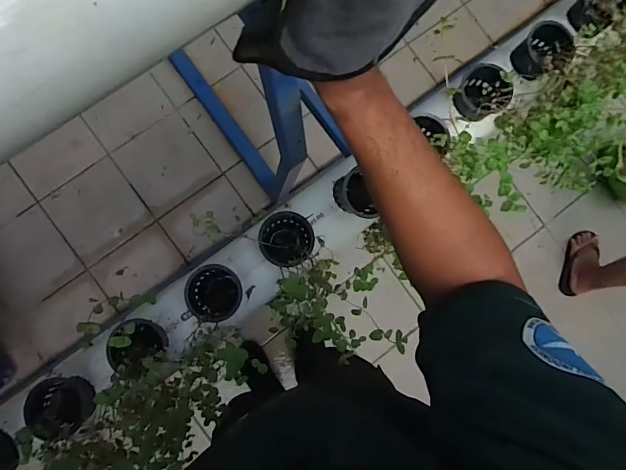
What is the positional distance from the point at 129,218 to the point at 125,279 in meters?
0.22

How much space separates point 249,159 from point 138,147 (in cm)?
39.8

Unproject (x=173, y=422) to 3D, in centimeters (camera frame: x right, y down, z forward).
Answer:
(-20.0, 26.6, 57.3)

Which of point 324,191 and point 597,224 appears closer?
point 324,191

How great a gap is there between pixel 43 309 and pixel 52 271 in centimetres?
13.7

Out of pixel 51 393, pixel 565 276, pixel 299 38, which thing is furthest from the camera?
pixel 565 276

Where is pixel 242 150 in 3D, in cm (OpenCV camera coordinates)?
(-26.5, -31.4, 150.8)

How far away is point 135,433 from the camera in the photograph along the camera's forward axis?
22.15 inches

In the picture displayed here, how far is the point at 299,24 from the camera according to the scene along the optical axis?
25.1 cm

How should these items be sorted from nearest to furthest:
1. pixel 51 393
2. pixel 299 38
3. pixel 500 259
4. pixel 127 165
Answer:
1. pixel 299 38
2. pixel 500 259
3. pixel 51 393
4. pixel 127 165

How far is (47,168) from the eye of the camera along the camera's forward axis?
1.34m

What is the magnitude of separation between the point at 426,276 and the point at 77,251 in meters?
1.38

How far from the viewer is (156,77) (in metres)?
1.38

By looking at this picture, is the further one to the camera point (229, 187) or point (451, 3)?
point (451, 3)

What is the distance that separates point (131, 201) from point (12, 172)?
1.207ft

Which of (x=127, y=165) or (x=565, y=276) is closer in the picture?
(x=127, y=165)

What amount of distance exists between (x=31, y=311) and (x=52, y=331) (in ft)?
0.32

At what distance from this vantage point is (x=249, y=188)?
1504 mm

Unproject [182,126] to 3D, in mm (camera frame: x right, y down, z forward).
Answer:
(-474, -391, 1460)

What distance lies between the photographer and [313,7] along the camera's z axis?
24.1cm

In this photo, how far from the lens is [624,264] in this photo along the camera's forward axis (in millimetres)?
1439

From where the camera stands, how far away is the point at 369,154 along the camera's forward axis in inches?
13.05

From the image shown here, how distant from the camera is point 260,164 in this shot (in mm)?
1508
